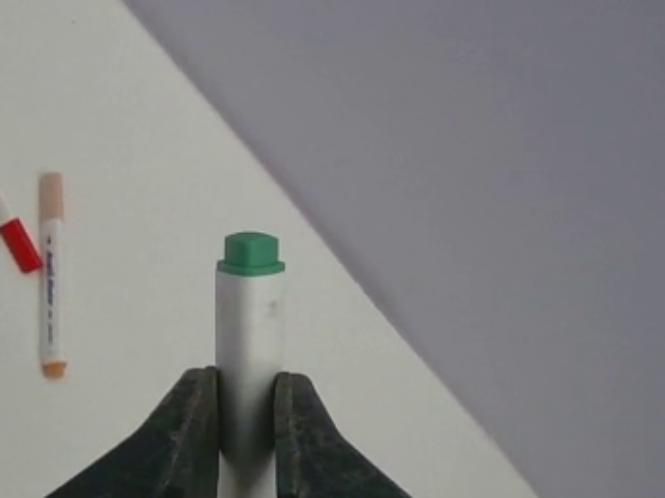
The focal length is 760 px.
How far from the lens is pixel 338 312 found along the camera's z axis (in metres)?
0.612

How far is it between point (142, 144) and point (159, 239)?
6.7cm

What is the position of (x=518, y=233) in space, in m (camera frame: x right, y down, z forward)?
(0.136, -0.011, 0.573)

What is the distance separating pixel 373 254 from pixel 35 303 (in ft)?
0.977

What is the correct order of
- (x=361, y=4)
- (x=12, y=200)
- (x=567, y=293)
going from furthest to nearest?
(x=567, y=293)
(x=361, y=4)
(x=12, y=200)

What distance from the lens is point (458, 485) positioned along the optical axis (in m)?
0.664

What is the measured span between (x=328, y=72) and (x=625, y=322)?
0.295 m

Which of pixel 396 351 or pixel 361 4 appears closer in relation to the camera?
pixel 361 4

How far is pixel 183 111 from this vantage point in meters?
0.548

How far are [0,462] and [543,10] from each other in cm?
39.3

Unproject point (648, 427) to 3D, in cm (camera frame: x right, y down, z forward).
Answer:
(27.2, 15.4, 66.2)

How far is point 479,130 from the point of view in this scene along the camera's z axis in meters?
0.528

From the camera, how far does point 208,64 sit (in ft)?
1.843

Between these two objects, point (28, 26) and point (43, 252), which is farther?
point (28, 26)

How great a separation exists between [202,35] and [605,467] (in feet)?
1.726

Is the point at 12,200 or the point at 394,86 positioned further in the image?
the point at 394,86

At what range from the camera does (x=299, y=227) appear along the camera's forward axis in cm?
60.8

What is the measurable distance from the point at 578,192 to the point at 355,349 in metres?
0.207

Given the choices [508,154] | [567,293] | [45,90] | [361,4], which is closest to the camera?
[45,90]

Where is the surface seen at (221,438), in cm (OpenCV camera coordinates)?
(-2.2, 3.8, 14.9)

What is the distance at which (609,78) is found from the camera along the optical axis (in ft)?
1.563

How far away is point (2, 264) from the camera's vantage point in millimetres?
404

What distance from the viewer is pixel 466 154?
1.779 feet
